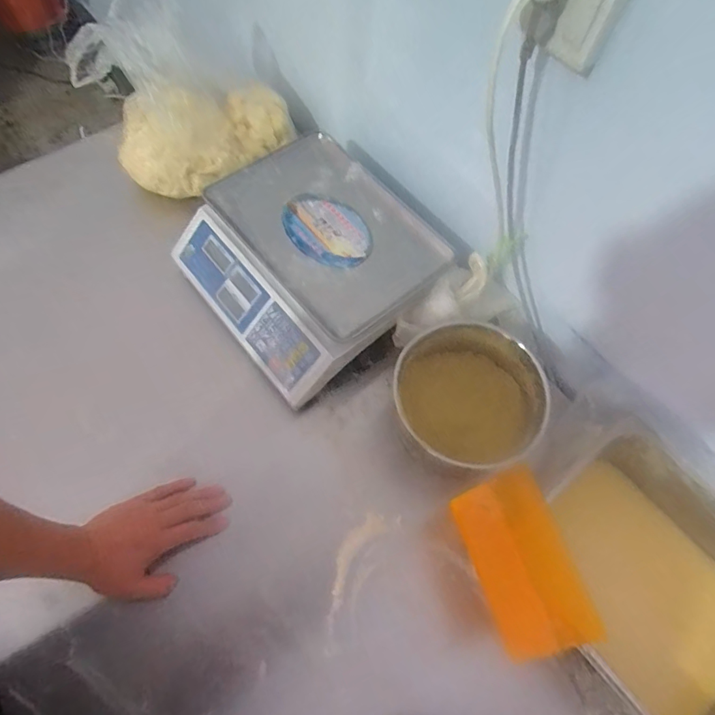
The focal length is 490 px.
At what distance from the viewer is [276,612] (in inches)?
24.13

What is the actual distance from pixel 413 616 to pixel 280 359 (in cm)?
37.3

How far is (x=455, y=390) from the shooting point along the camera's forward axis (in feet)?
2.347

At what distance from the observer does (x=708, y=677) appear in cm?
58.3

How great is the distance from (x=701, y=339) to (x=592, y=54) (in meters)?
0.353

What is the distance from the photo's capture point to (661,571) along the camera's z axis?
0.624m

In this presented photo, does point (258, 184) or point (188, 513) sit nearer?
point (188, 513)

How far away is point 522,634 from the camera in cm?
52.2

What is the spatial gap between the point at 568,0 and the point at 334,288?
40.5cm

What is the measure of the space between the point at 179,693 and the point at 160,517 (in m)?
0.198

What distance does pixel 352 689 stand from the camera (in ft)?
1.924

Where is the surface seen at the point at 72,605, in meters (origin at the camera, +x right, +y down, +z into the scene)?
(-0.348, 0.302, 0.600)

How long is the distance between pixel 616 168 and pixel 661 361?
0.245 meters

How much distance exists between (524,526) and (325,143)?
2.072 feet

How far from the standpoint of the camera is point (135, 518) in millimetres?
603

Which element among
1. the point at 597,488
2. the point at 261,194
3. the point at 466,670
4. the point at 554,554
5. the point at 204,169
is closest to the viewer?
the point at 554,554

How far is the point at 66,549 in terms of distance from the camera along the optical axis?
0.544 m

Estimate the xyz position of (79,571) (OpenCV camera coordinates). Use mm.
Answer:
(-314, 240, 555)

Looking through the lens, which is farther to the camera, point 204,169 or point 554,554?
point 204,169

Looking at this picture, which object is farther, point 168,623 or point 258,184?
point 258,184

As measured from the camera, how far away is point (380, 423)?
71.1cm

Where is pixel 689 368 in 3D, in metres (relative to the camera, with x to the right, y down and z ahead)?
(0.406, 0.012, 0.595)

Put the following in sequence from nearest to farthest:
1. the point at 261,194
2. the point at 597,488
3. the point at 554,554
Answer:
the point at 554,554 → the point at 597,488 → the point at 261,194
